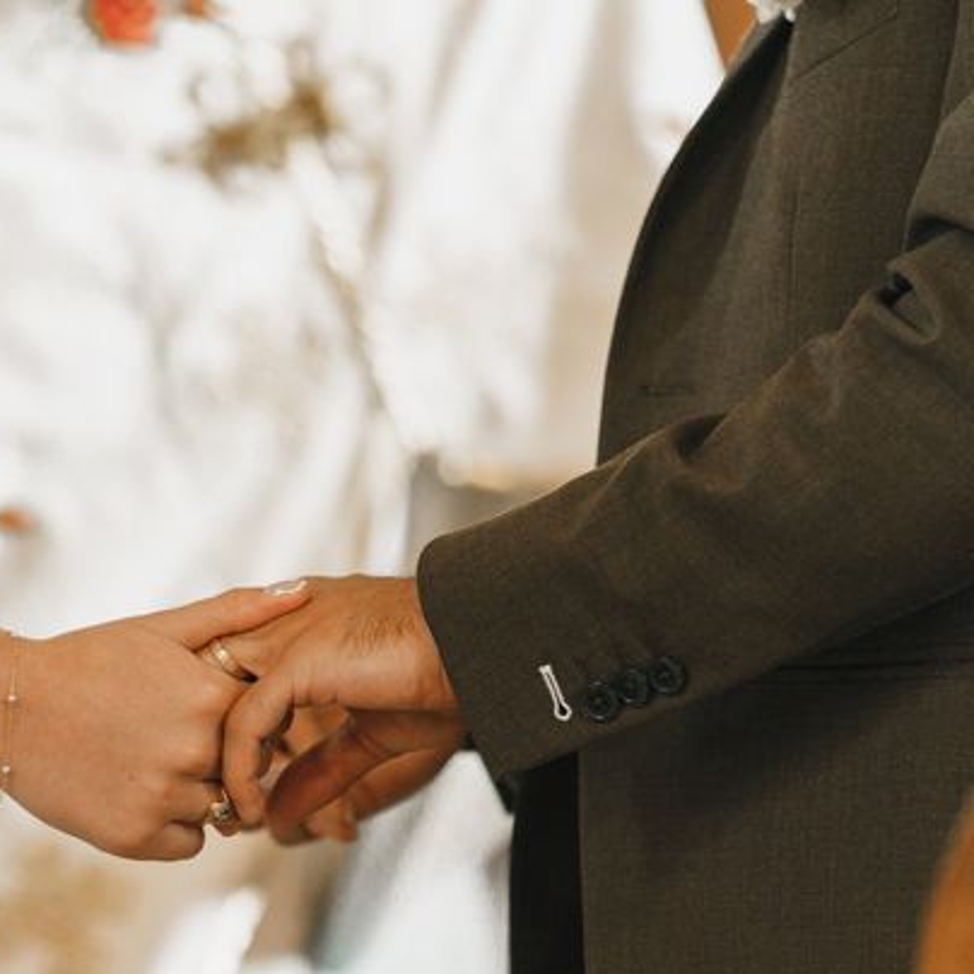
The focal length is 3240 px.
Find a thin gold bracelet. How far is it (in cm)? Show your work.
Pixel: (8, 724)
Endpoints: (1, 806), (18, 635)
Size in pixels = √((18 - 1)² + (806 - 635)²) = 172 px
Physical size ≈ 6.5 cm
Distance = focal length × physical size / size in pixels = 3240 × 6.5 / 172 = 122.4 cm
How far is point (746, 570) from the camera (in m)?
1.07
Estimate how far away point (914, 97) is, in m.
1.11
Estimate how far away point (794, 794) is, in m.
1.10
